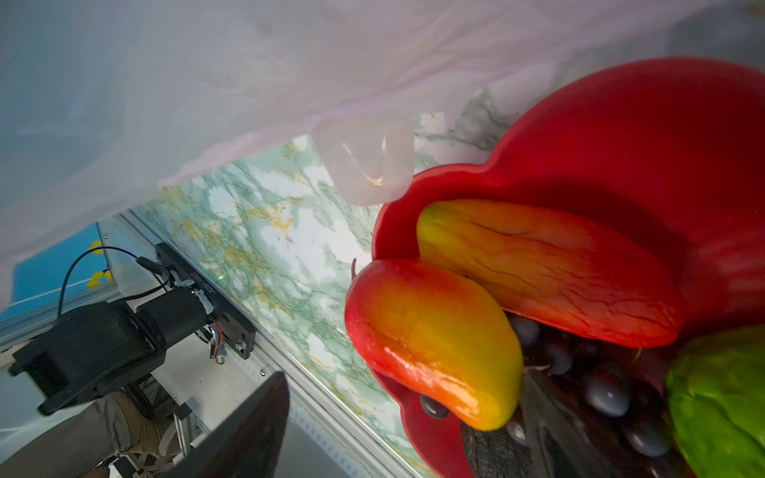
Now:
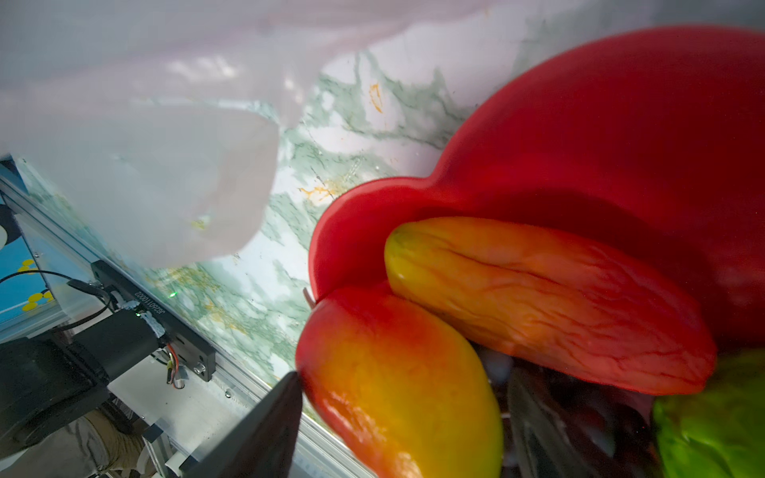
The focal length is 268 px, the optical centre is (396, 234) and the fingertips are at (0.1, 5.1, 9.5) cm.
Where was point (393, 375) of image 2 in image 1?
[438, 313]
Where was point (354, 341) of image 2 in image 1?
[401, 292]
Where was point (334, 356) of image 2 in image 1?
[386, 305]
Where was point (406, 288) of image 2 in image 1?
[437, 251]
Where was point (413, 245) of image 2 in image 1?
[443, 216]
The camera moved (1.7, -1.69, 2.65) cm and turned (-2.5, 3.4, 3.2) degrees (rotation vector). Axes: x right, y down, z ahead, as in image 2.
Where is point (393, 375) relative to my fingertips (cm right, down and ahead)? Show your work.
Same point in image 1: (438, 313)
Lens distortion: small
With the camera's turn undone = (438, 313) rotated by (2.5, -3.4, -3.2) degrees = (425, 298)
Disparity in y = 298 - 375 = -77 px
Pixels from centre = 298 - 234 = 64 px
Depth = (focal length · move down - pixels from centre · move ahead) / disparity = (268 · (-1.69) - 64 · 2.65) / (-77) = (-452.92 - 169.6) / (-77) = -622.52 / (-77) = 8.1 cm
Right of the camera ≈ -0.1 cm
Down from the camera ≈ 4.0 cm
Offset = (right, down, depth) - fingertips = (-0.1, 4.0, 8.1) - (0.1, 5.1, 9.5) = (-0.2, -1.1, -1.4) cm
Is that point where the fingertips would close? maybe
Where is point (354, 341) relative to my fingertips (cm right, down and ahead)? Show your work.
Same point in image 1: (401, 292)
Lens distortion: small
With the camera's turn undone = (401, 292) rotated by (2.5, -3.4, -3.2) degrees = (388, 280)
Disparity in y = 280 - 341 = -61 px
Pixels from centre = 280 - 234 = 46 px
Depth = (focal length · move down - pixels from centre · move ahead) / disparity = (268 · (-1.69) - 46 · 2.65) / (-61) = (-452.92 - 121.9) / (-61) = -574.82 / (-61) = 9.4 cm
Right of the camera ≈ -1.5 cm
Down from the camera ≈ 3.5 cm
Offset = (right, down, depth) - fingertips = (-1.5, 3.5, 9.4) - (0.1, 5.1, 9.5) = (-1.6, -1.6, -0.1) cm
Is that point where the fingertips would close? maybe
